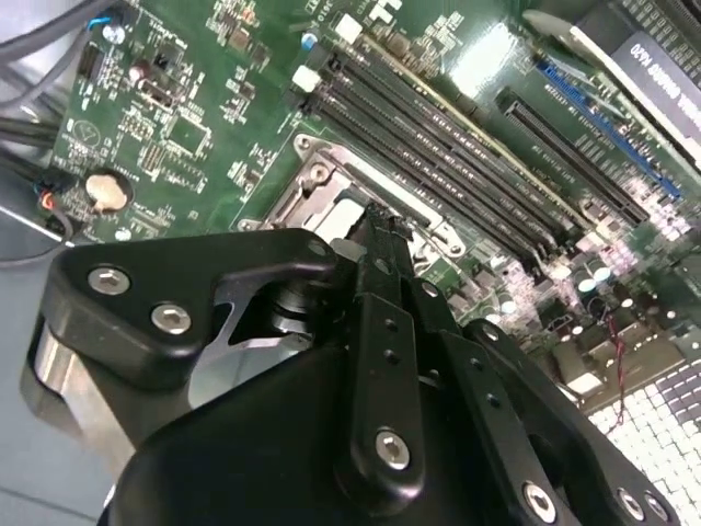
far object the point at x=618, y=25 vs the point at x=78, y=214: the point at x=78, y=214
the point at x=342, y=285 distance to camera: 114 mm
nearer of the point at x=537, y=281 and the point at x=524, y=505: the point at x=524, y=505
spatial distance the point at x=412, y=430 to the point at x=524, y=505: 18 mm
the point at x=632, y=357 distance from viewpoint: 237 mm
the point at x=412, y=430 camera distance: 68 mm
the point at x=632, y=357 → the point at x=537, y=281 length: 80 mm
the point at x=342, y=285 to the point at x=618, y=25 dist: 93 mm
